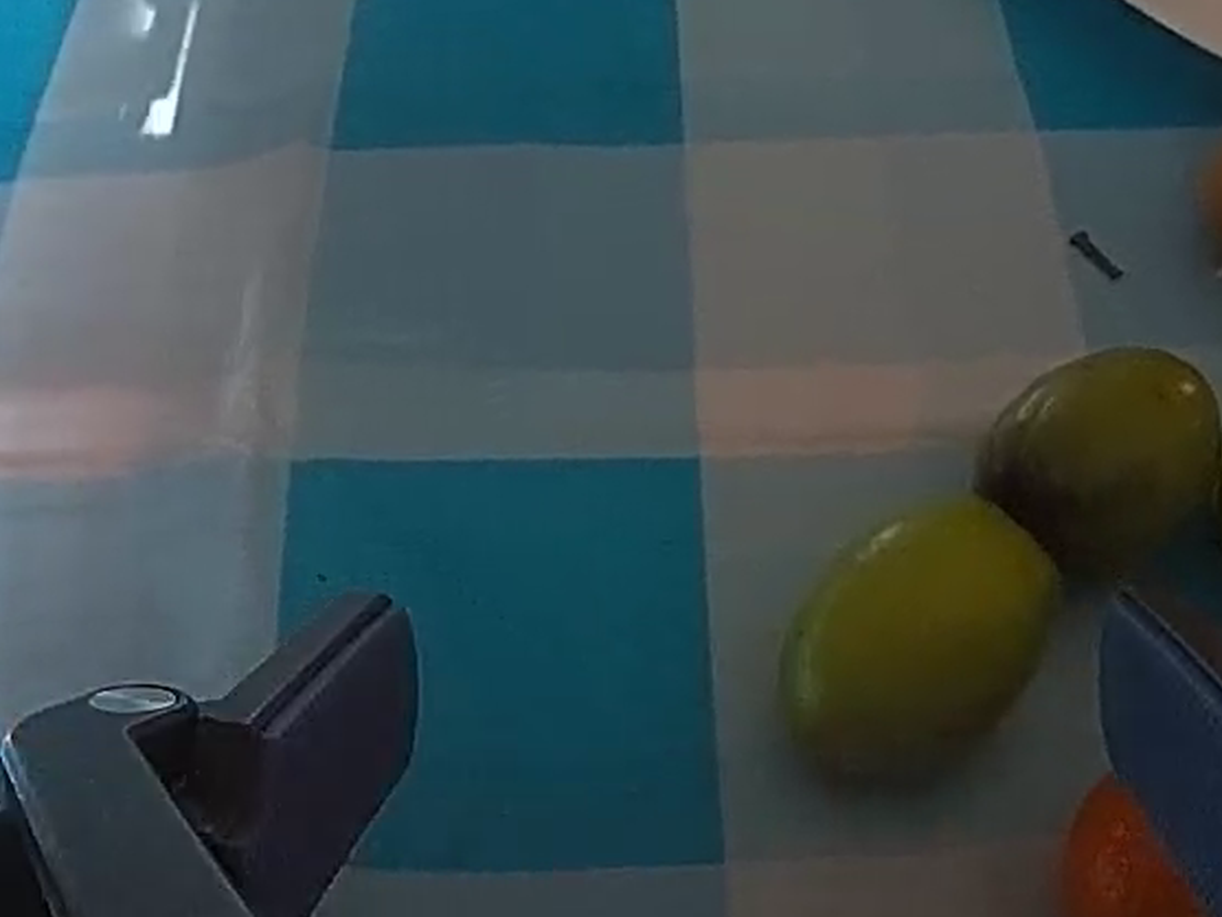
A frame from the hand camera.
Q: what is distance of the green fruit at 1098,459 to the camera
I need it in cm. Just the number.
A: 19.7
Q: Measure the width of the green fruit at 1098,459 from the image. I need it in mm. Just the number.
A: 30
